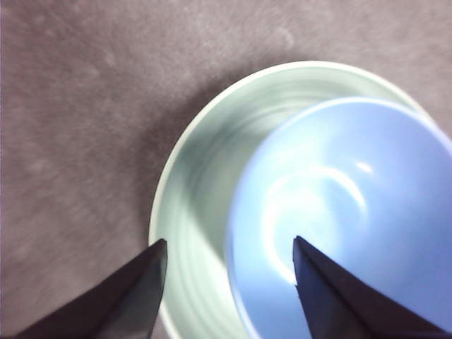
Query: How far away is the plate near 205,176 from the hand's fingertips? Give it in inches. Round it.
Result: Around 3 inches
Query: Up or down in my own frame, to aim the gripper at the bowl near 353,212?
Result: Down
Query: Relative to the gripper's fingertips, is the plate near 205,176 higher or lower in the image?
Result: Higher
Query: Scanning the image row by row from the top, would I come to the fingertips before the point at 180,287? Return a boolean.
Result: True
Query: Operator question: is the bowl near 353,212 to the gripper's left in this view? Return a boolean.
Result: False
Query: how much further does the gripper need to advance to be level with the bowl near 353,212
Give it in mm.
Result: Around 80 millimeters
